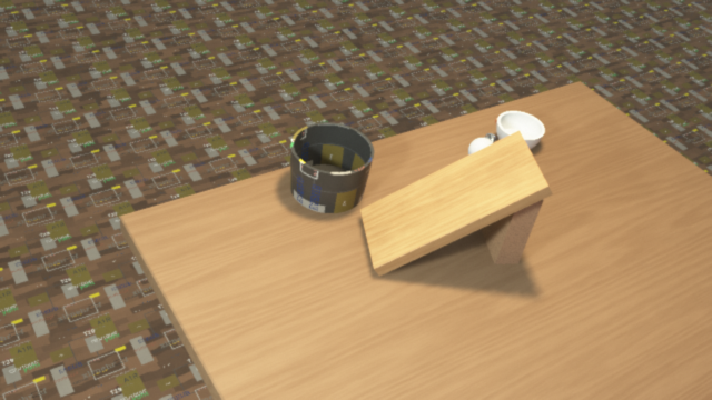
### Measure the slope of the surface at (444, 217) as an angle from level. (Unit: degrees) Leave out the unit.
36

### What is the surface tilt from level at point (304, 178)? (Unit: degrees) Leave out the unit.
86

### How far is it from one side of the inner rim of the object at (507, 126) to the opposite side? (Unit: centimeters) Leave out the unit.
6.4

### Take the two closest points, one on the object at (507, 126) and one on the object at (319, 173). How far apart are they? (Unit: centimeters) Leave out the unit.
23.5

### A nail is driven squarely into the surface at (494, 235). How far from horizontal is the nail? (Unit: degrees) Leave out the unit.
0

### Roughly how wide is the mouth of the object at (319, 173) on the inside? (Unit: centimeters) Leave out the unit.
10.0

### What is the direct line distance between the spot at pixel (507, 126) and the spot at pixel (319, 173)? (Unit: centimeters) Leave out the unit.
37.1

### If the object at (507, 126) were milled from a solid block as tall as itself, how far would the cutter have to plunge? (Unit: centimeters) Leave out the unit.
2.5

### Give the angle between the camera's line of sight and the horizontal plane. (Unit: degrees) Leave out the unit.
41

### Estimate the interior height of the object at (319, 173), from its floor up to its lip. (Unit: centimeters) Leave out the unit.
6.6

